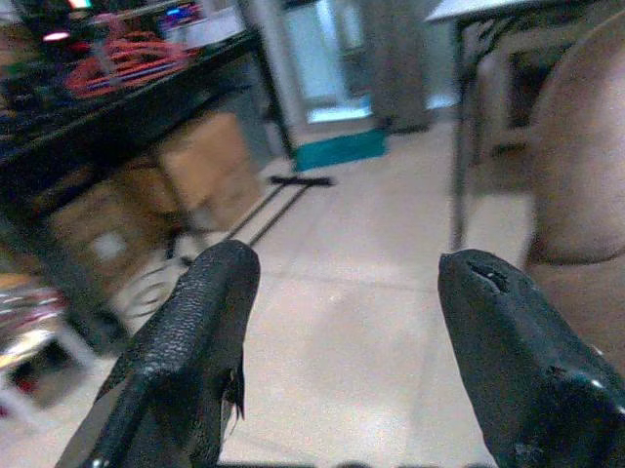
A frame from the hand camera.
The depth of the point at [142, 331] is 6.5 centimeters.
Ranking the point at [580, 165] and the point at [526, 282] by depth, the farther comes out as the point at [580, 165].
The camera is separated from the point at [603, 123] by 58.3 centimeters.
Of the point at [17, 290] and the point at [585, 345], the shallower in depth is the point at [585, 345].
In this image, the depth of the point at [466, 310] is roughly 8.5 centimeters.
